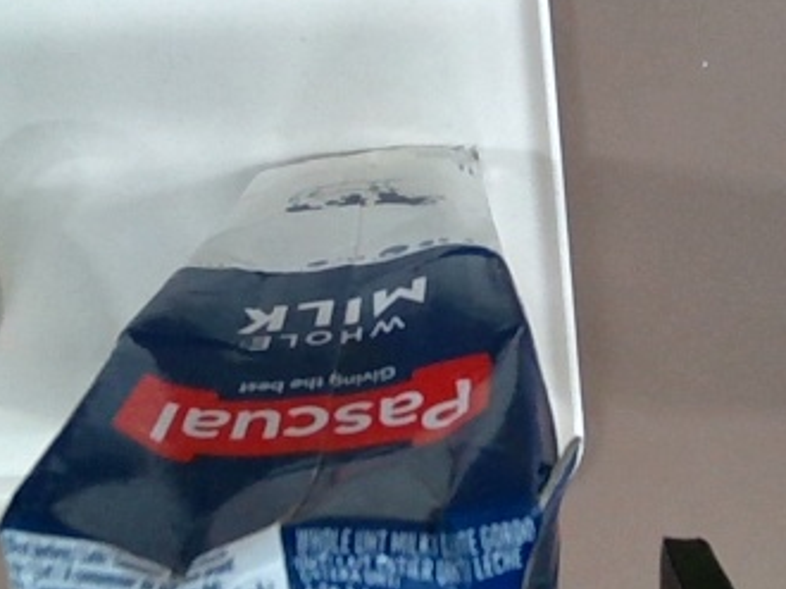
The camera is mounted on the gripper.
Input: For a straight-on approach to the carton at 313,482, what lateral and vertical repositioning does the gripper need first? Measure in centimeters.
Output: left by 0.6 cm, up by 3.4 cm
